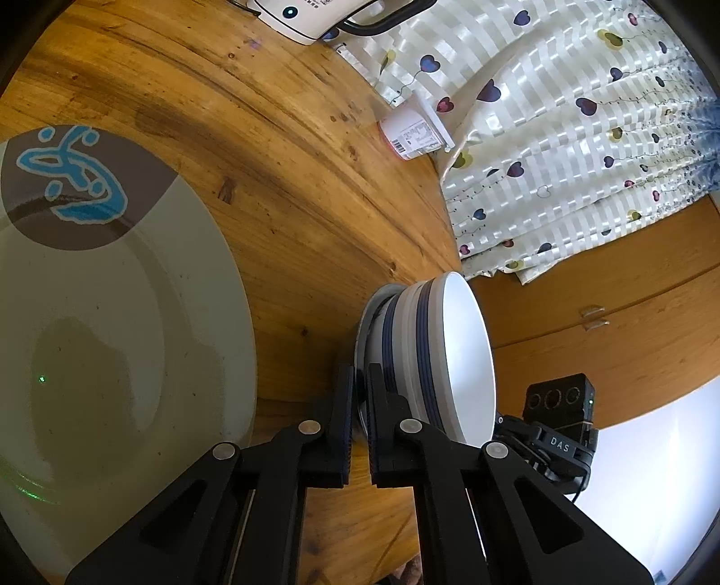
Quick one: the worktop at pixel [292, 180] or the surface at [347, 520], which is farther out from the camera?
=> the worktop at pixel [292, 180]
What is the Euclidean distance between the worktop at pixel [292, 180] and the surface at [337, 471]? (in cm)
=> around 18.7 cm
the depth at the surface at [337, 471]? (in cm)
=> around 6.4 cm
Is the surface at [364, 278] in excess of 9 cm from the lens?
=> yep
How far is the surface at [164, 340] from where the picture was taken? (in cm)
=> around 7.5 cm
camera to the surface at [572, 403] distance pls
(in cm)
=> around 20.0 cm
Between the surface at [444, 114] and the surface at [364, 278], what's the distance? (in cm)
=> around 59.8 cm
